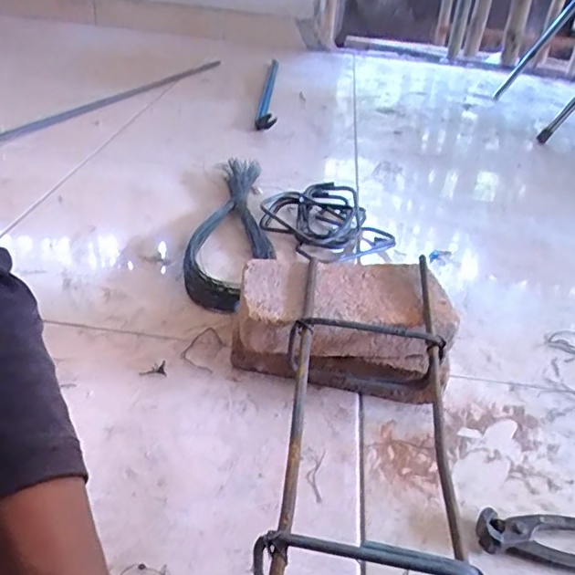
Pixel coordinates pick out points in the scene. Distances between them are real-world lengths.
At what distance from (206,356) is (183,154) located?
0.545 metres

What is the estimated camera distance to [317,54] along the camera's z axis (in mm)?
1485

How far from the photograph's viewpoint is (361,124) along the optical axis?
121.3 centimetres

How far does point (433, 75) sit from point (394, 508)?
1345 millimetres

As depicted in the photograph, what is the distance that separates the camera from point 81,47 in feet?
5.490

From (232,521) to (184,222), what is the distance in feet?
1.590

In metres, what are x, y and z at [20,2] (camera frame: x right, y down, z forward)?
(-0.788, -0.842, 1.629)

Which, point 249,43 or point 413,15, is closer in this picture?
point 249,43

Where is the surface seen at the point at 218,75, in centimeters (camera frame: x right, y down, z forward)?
(-17.4, -53.6, 139.3)

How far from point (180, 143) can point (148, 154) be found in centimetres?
7.6

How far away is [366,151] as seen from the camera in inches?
44.72

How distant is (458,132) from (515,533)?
1103 millimetres

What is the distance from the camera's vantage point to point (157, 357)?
1.914 ft

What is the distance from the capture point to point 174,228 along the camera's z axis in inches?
31.58

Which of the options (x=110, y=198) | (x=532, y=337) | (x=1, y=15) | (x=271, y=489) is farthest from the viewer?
(x=1, y=15)

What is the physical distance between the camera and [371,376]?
0.545 meters

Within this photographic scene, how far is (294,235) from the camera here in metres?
0.786

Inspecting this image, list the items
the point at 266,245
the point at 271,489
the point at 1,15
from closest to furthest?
the point at 271,489, the point at 266,245, the point at 1,15

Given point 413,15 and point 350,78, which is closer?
point 350,78

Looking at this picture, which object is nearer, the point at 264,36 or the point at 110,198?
the point at 110,198

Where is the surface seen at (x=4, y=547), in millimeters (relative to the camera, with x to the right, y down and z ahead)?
(-117, 107, 228)

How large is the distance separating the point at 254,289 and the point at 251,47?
1138mm

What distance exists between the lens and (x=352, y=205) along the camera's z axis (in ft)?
2.725
